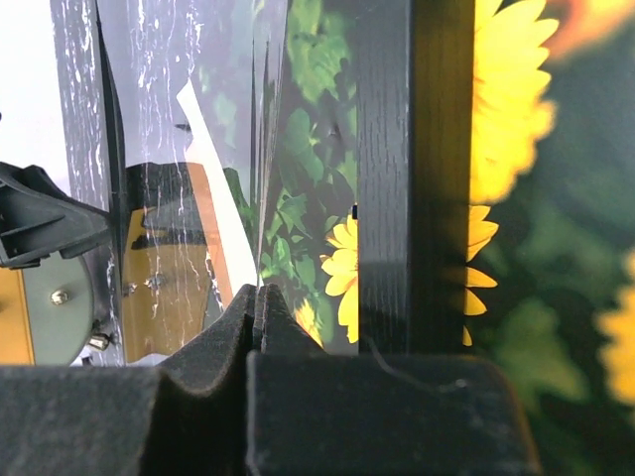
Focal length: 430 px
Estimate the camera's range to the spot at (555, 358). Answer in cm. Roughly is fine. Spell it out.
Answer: Eleven centimetres
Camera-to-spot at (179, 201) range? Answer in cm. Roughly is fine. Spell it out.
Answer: Thirty-one centimetres
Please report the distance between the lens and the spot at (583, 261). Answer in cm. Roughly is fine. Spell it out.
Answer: Ten centimetres
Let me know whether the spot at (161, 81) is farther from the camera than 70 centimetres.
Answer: No
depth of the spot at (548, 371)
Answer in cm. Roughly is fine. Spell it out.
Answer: Eleven centimetres
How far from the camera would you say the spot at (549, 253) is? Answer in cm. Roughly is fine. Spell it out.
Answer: Eleven centimetres
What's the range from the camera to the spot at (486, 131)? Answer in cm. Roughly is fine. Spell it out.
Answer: Twelve centimetres
